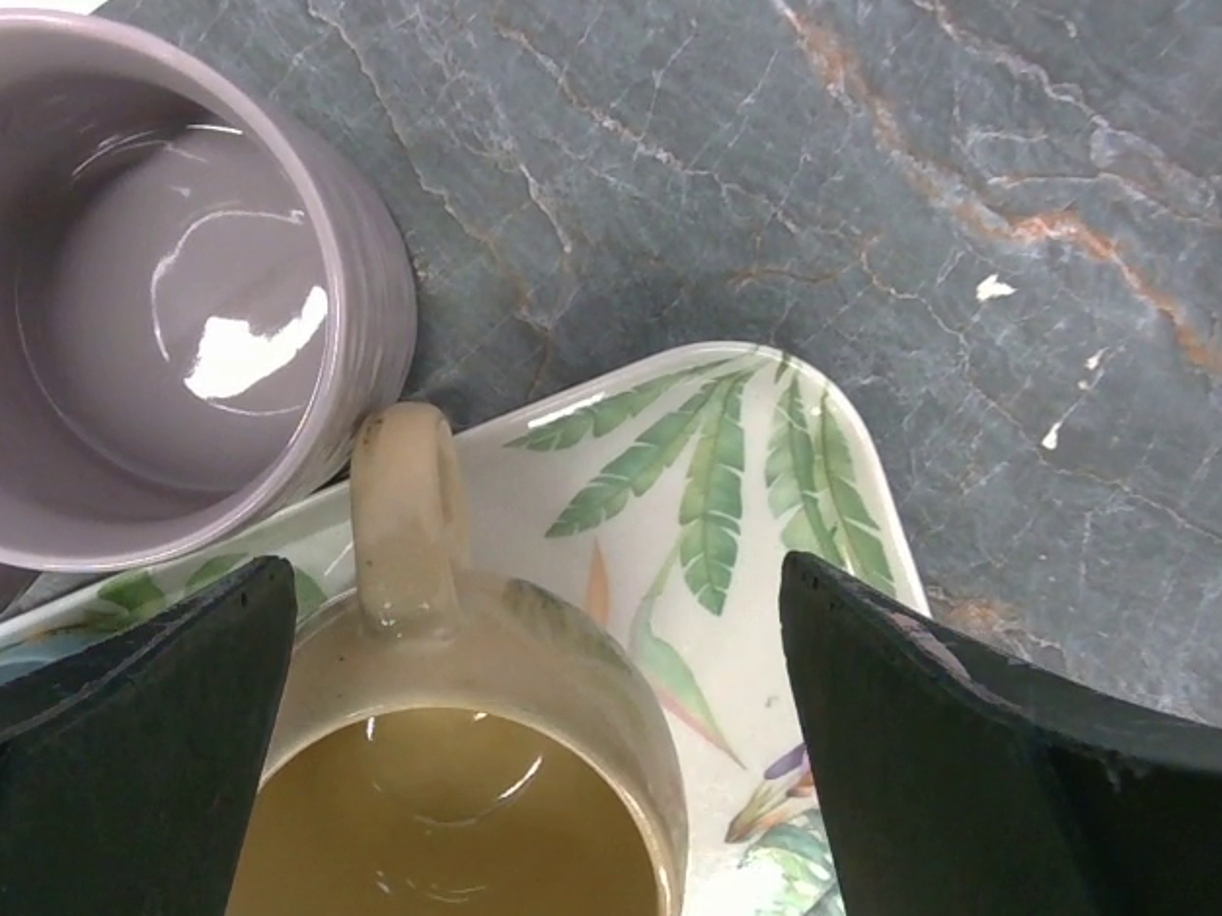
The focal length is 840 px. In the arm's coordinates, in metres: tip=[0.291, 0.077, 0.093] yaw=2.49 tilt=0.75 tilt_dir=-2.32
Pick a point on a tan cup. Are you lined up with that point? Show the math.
Tan cup: at (453, 642)
Spot straight below the gripper: (507, 501)
Offset right in the image ≈ -0.014 m
Offset up in the image ≈ -0.013 m
Image right, in the arm's axes = (cos(yaw), sin(yaw)) = (cos(2.49), sin(2.49)) = (-0.795, 0.606)
Image up, in the arm's axes = (-sin(yaw), cos(yaw)) = (-0.606, -0.795)
Move = offset right × image right + offset up × image up = -0.014 × (-0.795, 0.606) + (-0.013) × (-0.606, -0.795) = (0.019, 0.002) m
New position = tip + move = (0.291, 0.077) + (0.019, 0.002) = (0.310, 0.079) m
Distance to move = √(0.019² + 0.002²) = 0.019 m
Lined up (within 0.02 m)? 0.019 < 0.02, so yes
